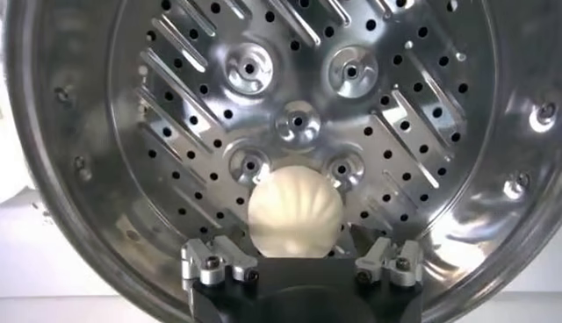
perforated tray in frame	yes
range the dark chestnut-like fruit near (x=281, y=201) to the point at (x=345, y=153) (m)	no dark chestnut-like fruit in this image
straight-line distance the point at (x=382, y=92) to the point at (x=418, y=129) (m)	0.04
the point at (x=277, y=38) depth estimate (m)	0.20
